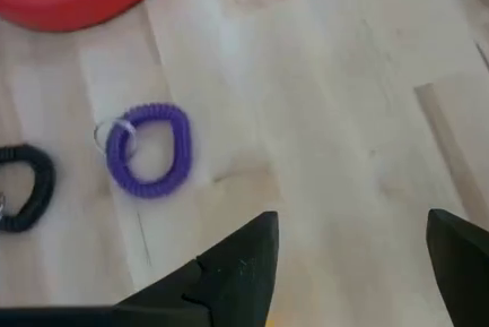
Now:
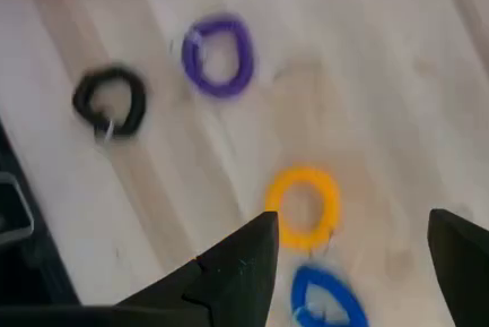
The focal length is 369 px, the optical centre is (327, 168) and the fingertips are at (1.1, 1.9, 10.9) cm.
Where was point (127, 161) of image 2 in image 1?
[10, 261]
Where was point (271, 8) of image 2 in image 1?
[221, 105]
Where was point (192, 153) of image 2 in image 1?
[96, 261]
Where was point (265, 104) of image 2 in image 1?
[197, 207]
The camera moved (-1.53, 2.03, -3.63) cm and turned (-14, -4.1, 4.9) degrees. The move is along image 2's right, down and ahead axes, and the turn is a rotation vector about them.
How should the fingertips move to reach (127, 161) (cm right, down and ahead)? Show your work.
Same point in image 1: (10, 261)
Lens distortion: small
With the camera's turn undone = (10, 261) rotated by (14, 4.1, -4.9) degrees = (68, 190)
Parallax in x = 68 - 127 = -59 px
Pixels from centre = 68 - 327 = -259 px
Depth = (focal length * move right - pixels from centre * move ahead) / parallax = (369 * (-1.53) - (-259) * (-3.63)) / (-59) = (-564.57 - 940.17) / (-59) = -1504.74 / (-59) = 25.5 cm
Right of the camera = (x - centre x) * depth / focal length = (127 - 327) * 25.5 / 369 = -13.8 cm
Down from the camera = (y - centre y) * depth / focal length = (161 - 168) * 25.5 / 369 = -0.5 cm
Offset = (right, down, depth) - fingertips = (-13.8, -0.5, 25.5) - (1.1, 1.9, 10.9) = (-14.9, -2.4, 14.6) cm
Would closing now pinch that exact spot? no
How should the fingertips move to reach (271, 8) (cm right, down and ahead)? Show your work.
Same point in image 1: (221, 105)
Lens distortion: small
With the camera's turn undone = (221, 105) rotated by (14, 4.1, -4.9) degrees = (233, 17)
Parallax in x = 233 - 271 = -38 px
Pixels from centre = 233 - 327 = -94 px
Depth = (focal length * move right - pixels from centre * move ahead) / parallax = (369 * (-1.53) - (-94) * (-3.63)) / (-38) = (-564.57 - 341.22) / (-38) = -905.79 / (-38) = 23.8 cm
Right of the camera = (x - centre x) * depth / focal length = (271 - 327) * 23.8 / 369 = -3.6 cm
Down from the camera = (y - centre y) * depth / focal length = (8 - 168) * 23.8 / 369 = -10.3 cm
Offset = (right, down, depth) - fingertips = (-3.6, -10.3, 23.8) - (1.1, 1.9, 10.9) = (-4.7, -12.2, 12.9) cm
Would closing now pinch that exact spot? no
